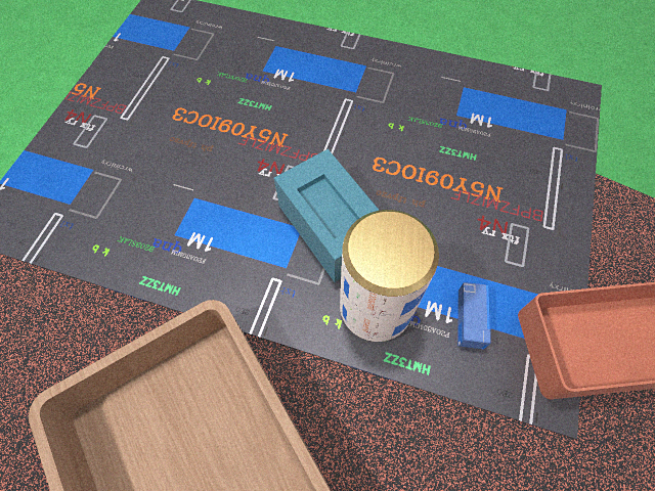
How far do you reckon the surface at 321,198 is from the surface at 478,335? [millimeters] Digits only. 181
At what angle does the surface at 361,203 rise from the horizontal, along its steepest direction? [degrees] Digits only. 0
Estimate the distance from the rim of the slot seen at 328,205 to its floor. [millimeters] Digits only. 7
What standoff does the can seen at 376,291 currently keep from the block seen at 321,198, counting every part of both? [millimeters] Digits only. 8
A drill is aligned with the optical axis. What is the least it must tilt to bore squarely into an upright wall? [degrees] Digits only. 63
